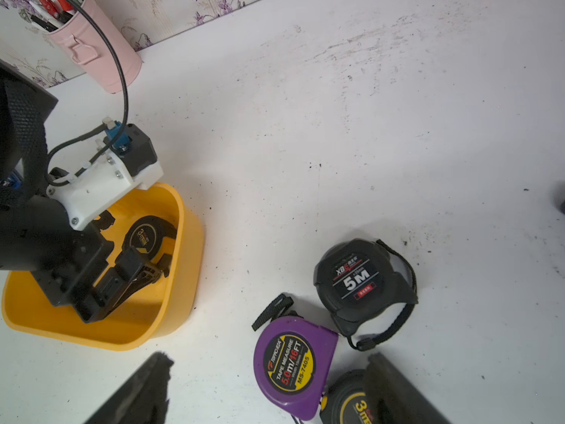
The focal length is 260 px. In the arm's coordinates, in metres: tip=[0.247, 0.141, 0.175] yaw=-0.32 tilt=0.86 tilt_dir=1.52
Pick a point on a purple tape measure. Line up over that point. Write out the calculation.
Purple tape measure: at (292, 366)
Spot straight below the gripper: (312, 343)
Gap right in the image ≈ -0.016 m
Gap up in the image ≈ -0.017 m
Image right, in the arm's axes = (cos(yaw), sin(yaw)) = (cos(-0.32), sin(-0.32)) = (0.949, -0.315)
Image up, in the arm's axes = (-sin(yaw), cos(yaw)) = (0.315, 0.949)
Move = gap right × image right + gap up × image up = -0.016 × (0.949, -0.315) + (-0.017) × (0.315, 0.949) = (-0.021, -0.011) m
Goal = tip + move = (0.247, 0.141) + (-0.021, -0.011) = (0.226, 0.130) m
Distance to move = √((-0.021)² + (-0.011)²) = 0.024 m
Lined up to begin with (within 0.02 m)? 0.024 ≥ 0.02, so no
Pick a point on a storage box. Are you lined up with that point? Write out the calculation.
Storage box: at (188, 271)
Spot straight below the gripper: (312, 343)
Gap right in the image ≈ -0.126 m
Gap up in the image ≈ 0.063 m
Image right, in the arm's axes = (cos(yaw), sin(yaw)) = (cos(-0.32), sin(-0.32)) = (0.949, -0.315)
Image up, in the arm's axes = (-sin(yaw), cos(yaw)) = (0.315, 0.949)
Move = gap right × image right + gap up × image up = -0.126 × (0.949, -0.315) + 0.063 × (0.315, 0.949) = (-0.100, 0.099) m
Goal = tip + move = (0.247, 0.141) + (-0.100, 0.099) = (0.147, 0.240) m
Distance to move = √((-0.100)² + 0.099²) = 0.141 m
Lined up (within 0.02 m)? 0.141 ≥ 0.02, so no
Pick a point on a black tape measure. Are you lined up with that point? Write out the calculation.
Black tape measure: at (359, 283)
Spot straight below the gripper: (312, 343)
Gap right in the image ≈ 0.044 m
Gap up in the image ≈ 0.044 m
Image right, in the arm's axes = (cos(yaw), sin(yaw)) = (cos(-0.32), sin(-0.32)) = (0.949, -0.315)
Image up, in the arm's axes = (-sin(yaw), cos(yaw)) = (0.315, 0.949)
Move = gap right × image right + gap up × image up = 0.044 × (0.949, -0.315) + 0.044 × (0.315, 0.949) = (0.056, 0.028) m
Goal = tip + move = (0.247, 0.141) + (0.056, 0.028) = (0.303, 0.169) m
Distance to move = √(0.056² + 0.028²) = 0.063 m
Lined up (within 0.02 m)? 0.063 ≥ 0.02, so no
